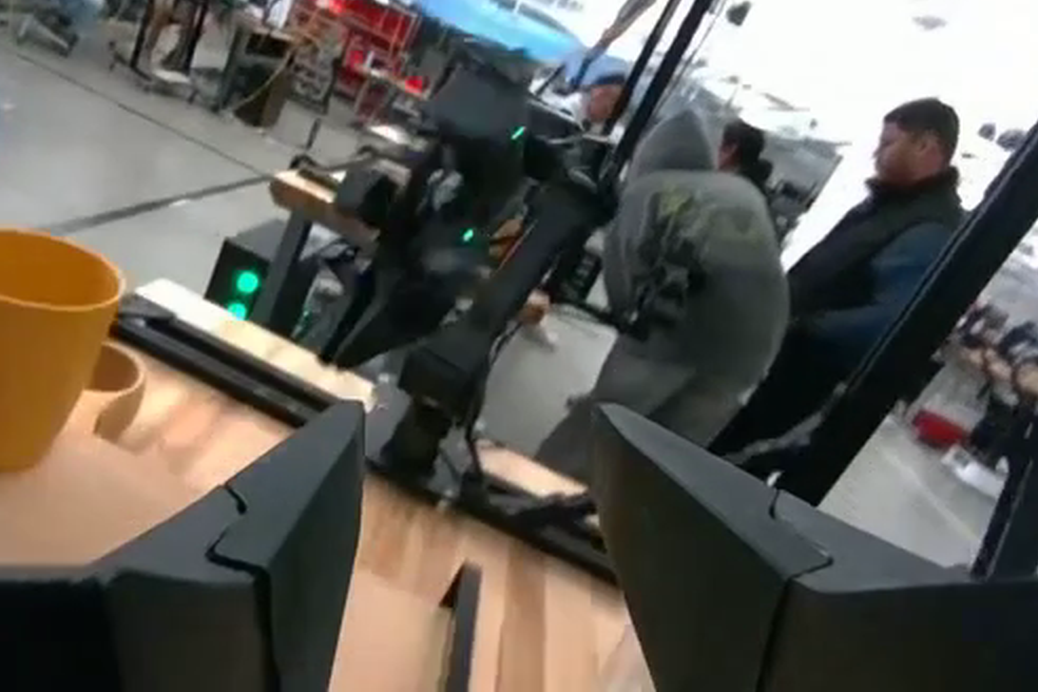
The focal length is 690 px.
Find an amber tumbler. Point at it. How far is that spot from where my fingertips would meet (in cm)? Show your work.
Where the fingertips would meet: at (489, 436), depth: about 11.0 cm
Amber tumbler: at (26, 395), depth: about 31.1 cm
Ahead = object depth - fingertip depth = 31.1 - 11.0 = 20.1 cm
Right of the fingertips: about -19.4 cm
Down from the fingertips: about 1.7 cm
Total distance = sqrt(ahead^2 + right^2 + down^2) = sqrt(20.1^2 + (-19.4)^2 + 1.7^2) = 28.0 cm
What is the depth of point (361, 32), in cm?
525.5
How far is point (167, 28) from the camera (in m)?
5.39
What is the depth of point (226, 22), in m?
5.41
